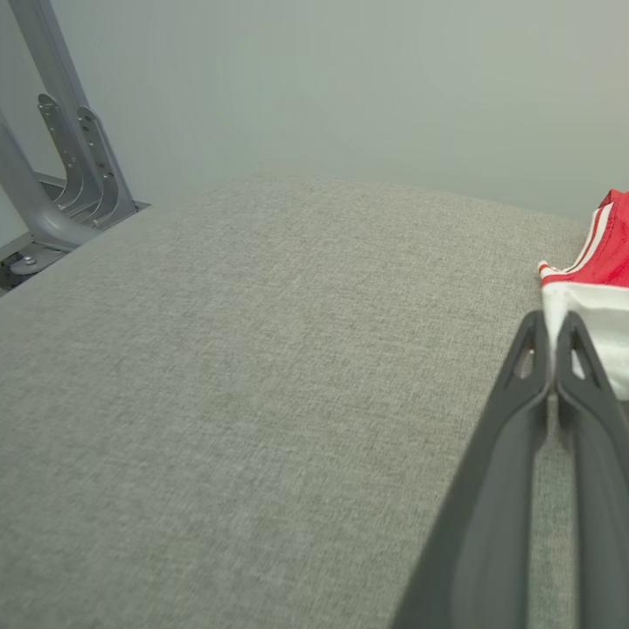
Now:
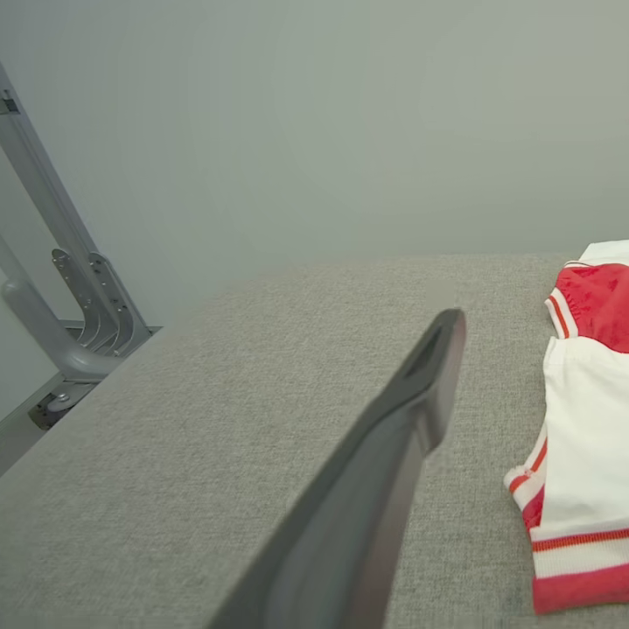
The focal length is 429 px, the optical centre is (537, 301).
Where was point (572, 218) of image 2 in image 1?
[621, 185]
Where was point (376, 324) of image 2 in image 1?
[389, 275]
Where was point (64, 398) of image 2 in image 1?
[29, 261]
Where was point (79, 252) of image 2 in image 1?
[68, 103]
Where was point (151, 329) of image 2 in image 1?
[138, 204]
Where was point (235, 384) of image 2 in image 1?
[197, 320]
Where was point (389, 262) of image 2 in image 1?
[415, 195]
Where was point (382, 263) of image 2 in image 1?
[406, 195]
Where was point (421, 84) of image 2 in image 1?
out of view
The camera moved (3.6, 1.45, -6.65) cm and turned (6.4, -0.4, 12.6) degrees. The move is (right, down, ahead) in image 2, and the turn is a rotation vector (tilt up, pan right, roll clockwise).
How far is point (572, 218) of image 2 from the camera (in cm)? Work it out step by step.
In image 1: (621, 185)
Lens distortion: small
With the camera's turn undone = (621, 185) rotated by (-6.4, 0.4, -12.6) degrees = (600, 219)
Parallax in x = 600 − 572 = 28 px
Pixels from centre = 600 − 537 = 63 px
Depth = (focal length × move right − pixels from centre × move ahead) / parallax = (429 × 3.6 − 63 × (-6.65)) / 28 = (1544.4 − (-418.95)) / 28 = 1963.35 / 28 = 70.1 cm
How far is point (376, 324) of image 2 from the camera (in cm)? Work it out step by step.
In image 1: (389, 275)
Lens distortion: small
With the camera's turn undone = (389, 275) rotated by (-6.4, 0.4, -12.6) degrees = (395, 355)
Parallax in y = 355 − 324 = 31 px
Pixels from centre = 355 − 301 = 54 px
Depth = (focal length × move down − pixels from centre × move ahead) / parallax = (429 × 1.45 − 54 × (-6.65)) / 31 = (622.05 − (-359.1)) / 31 = 981.15 / 31 = 31.6 cm
